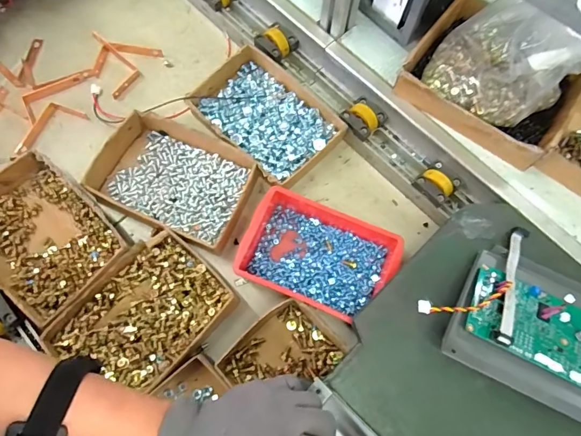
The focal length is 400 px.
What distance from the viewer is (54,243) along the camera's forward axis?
56.1 cm

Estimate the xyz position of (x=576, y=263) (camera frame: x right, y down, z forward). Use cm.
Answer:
(34.8, 5.6, 48.3)

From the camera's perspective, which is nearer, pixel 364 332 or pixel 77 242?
pixel 364 332

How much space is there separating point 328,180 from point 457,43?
0.26m

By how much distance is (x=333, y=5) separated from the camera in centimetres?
56.3

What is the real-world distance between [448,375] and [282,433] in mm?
249

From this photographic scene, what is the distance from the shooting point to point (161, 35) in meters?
0.71

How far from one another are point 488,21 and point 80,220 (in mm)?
617

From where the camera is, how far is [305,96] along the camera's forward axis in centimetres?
63.2

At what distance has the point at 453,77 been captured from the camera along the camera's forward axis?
0.51 m

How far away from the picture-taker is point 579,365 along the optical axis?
0.42 meters

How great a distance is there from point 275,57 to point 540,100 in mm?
385

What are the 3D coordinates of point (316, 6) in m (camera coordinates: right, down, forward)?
(0.041, -0.342, 0.641)

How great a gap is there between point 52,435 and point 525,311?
0.46 metres

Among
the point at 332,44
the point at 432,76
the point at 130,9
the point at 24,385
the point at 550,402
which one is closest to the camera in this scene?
the point at 24,385

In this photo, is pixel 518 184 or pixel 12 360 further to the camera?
pixel 518 184

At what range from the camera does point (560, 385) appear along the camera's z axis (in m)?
0.42

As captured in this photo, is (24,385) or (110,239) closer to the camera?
(24,385)

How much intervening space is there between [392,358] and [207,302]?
0.24 metres

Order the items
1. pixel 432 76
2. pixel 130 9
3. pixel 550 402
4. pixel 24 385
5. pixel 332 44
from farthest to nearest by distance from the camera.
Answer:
pixel 130 9 → pixel 332 44 → pixel 432 76 → pixel 550 402 → pixel 24 385

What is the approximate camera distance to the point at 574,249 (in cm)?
50.1

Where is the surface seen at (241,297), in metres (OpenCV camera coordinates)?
(-0.069, 0.112, 0.561)

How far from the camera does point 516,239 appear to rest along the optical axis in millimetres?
490
